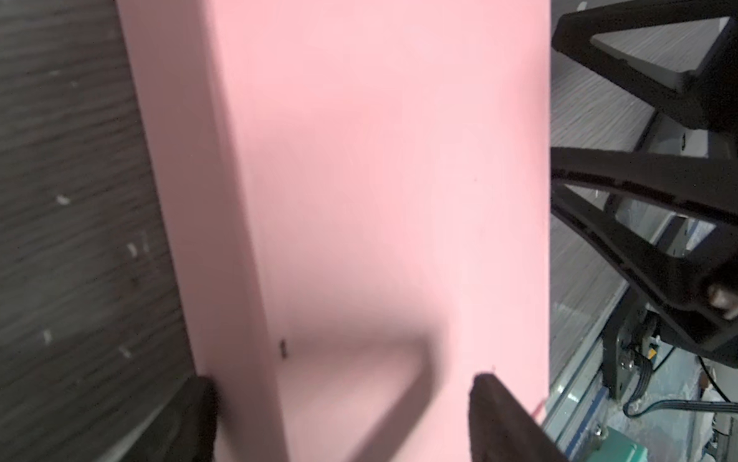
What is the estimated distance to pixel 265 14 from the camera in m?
0.058

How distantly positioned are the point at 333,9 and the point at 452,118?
39 mm

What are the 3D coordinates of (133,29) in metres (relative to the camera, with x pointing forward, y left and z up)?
(0.072, 0.045, 0.036)

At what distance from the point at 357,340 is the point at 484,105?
0.059 metres

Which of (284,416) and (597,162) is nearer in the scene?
(284,416)

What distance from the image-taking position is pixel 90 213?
0.272ft

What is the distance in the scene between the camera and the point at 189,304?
0.096 metres

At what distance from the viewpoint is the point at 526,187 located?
0.124 m

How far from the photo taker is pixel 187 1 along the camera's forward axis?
5.5 cm

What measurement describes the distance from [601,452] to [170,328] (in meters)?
0.350

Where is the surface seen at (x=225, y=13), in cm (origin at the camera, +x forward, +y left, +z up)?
(5.4, 2.0, 2.9)

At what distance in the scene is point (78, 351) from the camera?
0.088 metres

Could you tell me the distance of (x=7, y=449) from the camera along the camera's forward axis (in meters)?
0.084

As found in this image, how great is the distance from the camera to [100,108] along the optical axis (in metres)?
0.079

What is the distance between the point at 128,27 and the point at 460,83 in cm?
7.1

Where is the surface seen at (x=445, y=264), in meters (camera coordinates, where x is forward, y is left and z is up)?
(0.104, -0.018, -0.007)

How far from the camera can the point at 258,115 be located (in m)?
0.062

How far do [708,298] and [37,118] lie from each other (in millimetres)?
189

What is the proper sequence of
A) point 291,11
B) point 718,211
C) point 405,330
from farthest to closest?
point 718,211 > point 405,330 > point 291,11

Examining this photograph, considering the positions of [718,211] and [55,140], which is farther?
[718,211]

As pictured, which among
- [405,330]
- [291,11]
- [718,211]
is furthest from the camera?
[718,211]

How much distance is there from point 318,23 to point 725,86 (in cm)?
19.5

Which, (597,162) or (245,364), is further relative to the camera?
(597,162)
